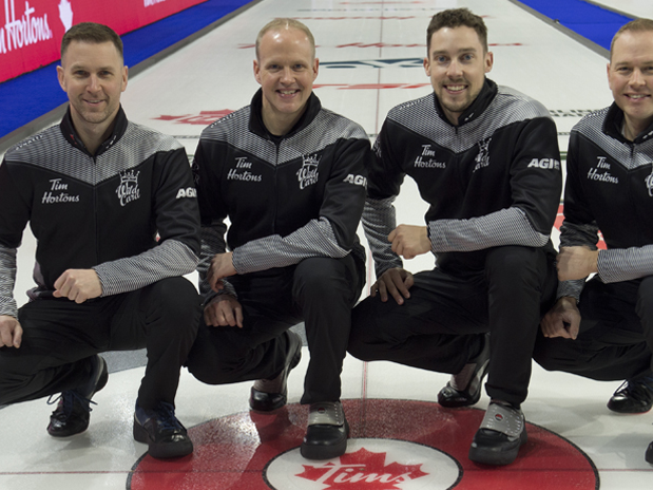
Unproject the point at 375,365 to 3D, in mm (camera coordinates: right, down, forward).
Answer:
(161, 401, 3037)

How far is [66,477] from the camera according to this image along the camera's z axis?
7.60 ft

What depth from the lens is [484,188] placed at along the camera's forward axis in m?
2.58

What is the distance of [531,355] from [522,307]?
0.14 metres

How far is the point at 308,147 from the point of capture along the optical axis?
8.58 feet

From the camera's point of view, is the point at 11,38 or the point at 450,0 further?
the point at 450,0

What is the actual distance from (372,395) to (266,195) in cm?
70

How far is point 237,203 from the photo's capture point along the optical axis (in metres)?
2.65

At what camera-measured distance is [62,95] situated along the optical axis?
813 centimetres

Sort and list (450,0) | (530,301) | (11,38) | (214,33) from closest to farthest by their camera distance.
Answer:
1. (530,301)
2. (11,38)
3. (214,33)
4. (450,0)

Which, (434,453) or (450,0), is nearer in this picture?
(434,453)

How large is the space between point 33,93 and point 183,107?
4.64 feet

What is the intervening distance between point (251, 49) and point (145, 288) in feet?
31.2

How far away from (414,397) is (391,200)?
23.8 inches

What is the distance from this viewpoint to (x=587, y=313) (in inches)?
98.6

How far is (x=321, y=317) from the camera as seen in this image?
7.79ft

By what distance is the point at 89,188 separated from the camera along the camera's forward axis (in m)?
2.50

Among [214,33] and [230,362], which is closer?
[230,362]

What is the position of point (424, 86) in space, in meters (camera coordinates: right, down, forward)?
(0.90, -1.45, 8.34)

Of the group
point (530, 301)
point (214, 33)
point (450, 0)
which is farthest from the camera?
point (450, 0)

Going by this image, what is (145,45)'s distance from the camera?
37.5 feet

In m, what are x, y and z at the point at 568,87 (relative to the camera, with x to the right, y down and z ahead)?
(2.17, -1.41, 8.16)

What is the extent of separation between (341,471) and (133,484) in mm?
516
